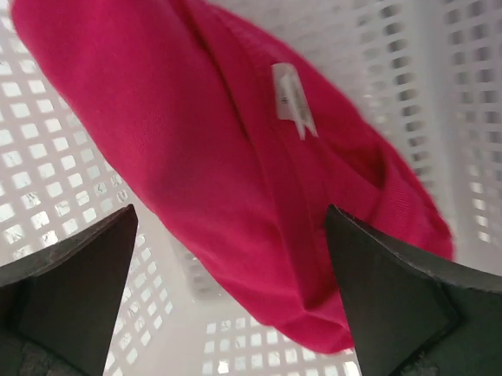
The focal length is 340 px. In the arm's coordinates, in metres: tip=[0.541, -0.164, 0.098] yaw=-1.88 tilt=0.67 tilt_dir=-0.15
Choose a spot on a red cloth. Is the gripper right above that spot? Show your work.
Red cloth: at (164, 74)
Spot straight below the gripper: (229, 216)
Offset right in the image ≈ -0.022 m
Offset up in the image ≈ 0.059 m
Image right, in the arm's axes = (cos(yaw), sin(yaw)) = (cos(-1.88), sin(-1.88)) = (-0.304, -0.953)
Image up, in the arm's axes = (-sin(yaw), cos(yaw)) = (0.953, -0.304)
Move = offset right · image right + offset up · image up = -0.022 · (-0.304, -0.953) + 0.059 · (0.953, -0.304) = (0.063, 0.003) m
Target = tip + move = (0.541, -0.164) + (0.063, 0.003) = (0.604, -0.161) m
Distance to move = √(0.063² + 0.003²) = 0.063 m
Lined up (within 0.02 m)? 0.063 ≥ 0.02, so no
